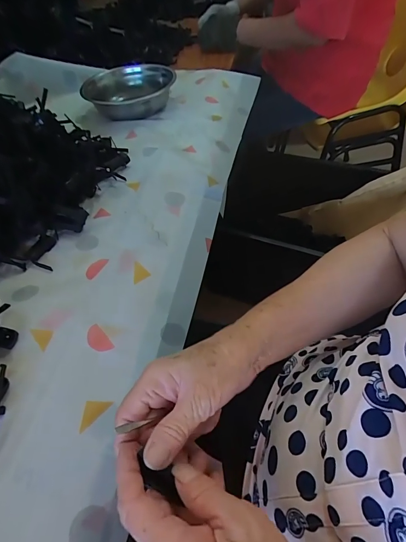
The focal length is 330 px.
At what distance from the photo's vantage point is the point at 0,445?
1.000 ft

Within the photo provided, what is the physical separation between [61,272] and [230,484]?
0.325 meters

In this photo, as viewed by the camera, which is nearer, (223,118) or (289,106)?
(223,118)

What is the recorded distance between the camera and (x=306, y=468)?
25.7cm

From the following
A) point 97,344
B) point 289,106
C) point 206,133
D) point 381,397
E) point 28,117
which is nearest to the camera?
point 381,397

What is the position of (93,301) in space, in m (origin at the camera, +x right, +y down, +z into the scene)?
(-0.134, 0.038, 0.404)

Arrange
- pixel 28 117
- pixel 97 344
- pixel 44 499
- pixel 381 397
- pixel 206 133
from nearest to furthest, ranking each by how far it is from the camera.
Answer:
pixel 381 397, pixel 44 499, pixel 97 344, pixel 28 117, pixel 206 133

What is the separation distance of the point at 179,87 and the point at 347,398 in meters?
0.740

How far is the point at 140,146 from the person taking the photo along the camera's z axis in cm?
62.0

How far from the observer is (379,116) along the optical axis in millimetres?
1013

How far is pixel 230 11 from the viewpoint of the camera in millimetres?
1052

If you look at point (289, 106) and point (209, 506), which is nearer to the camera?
point (209, 506)

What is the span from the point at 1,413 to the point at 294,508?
0.282 metres

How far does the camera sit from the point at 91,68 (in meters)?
0.818

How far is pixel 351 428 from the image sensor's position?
236 mm

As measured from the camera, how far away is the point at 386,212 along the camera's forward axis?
97.8 cm

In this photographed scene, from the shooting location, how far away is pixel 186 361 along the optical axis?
256mm

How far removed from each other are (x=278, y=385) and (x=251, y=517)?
0.209m

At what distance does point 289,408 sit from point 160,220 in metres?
0.309

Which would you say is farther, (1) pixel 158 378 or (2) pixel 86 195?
(2) pixel 86 195

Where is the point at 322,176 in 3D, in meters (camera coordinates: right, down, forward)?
(0.396, -0.314, 1.096)

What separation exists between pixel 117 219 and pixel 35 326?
7.82 inches

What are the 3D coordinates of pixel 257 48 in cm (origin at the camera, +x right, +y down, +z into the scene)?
(15.9, -64.7, 96.2)
